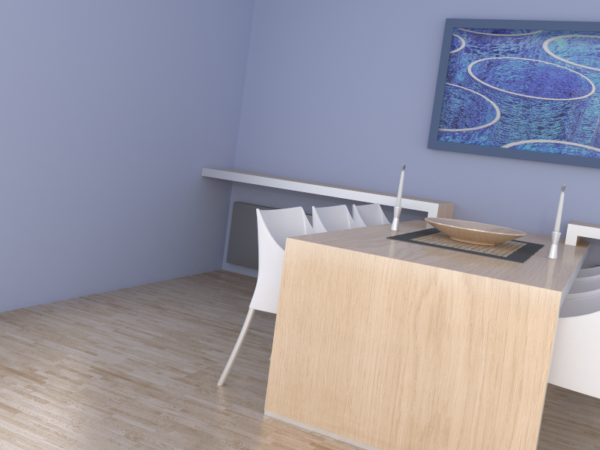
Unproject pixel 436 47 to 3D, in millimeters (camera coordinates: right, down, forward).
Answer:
(962, -1254, 4599)

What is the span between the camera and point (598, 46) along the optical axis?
161 inches

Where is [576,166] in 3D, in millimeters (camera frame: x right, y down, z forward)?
(1779, -381, 4248)

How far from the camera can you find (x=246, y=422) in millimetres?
2535

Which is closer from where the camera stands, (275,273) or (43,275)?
(275,273)

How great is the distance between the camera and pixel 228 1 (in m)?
4.88

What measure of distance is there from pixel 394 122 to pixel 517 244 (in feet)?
5.24

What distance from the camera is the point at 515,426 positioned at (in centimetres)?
221

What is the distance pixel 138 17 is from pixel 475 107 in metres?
2.30

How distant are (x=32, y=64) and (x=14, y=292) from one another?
4.04 feet

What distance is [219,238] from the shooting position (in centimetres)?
533

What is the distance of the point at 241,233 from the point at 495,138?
209 cm

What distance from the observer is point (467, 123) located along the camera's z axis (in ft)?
14.6

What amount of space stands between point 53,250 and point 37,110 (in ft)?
2.66

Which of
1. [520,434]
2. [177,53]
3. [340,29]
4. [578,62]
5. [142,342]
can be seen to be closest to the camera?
[520,434]

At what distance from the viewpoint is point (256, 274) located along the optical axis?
17.4ft

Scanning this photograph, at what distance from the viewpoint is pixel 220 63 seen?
4.93 meters

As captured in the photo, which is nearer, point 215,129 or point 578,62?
point 578,62

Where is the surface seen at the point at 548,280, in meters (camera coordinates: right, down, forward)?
(0.87, 0.20, 2.33)

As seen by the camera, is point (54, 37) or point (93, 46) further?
point (93, 46)

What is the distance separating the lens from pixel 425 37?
4.63 metres

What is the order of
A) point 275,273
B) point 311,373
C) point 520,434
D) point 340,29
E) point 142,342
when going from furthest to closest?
point 340,29 > point 142,342 > point 275,273 > point 311,373 > point 520,434

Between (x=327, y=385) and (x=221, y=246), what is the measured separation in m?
3.01
